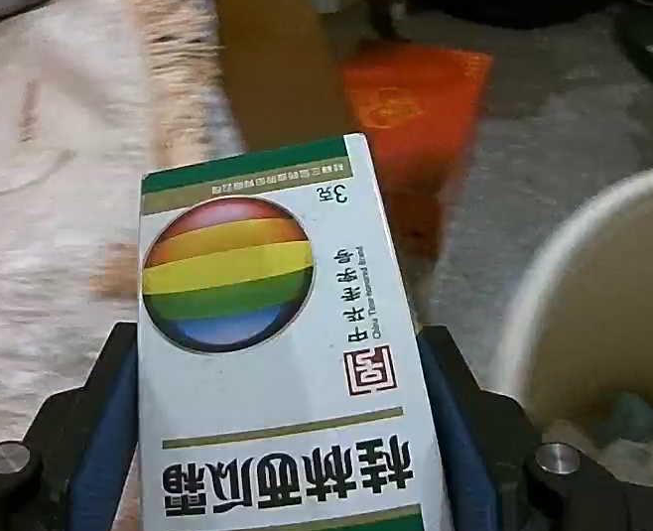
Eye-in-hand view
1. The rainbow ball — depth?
~11 cm
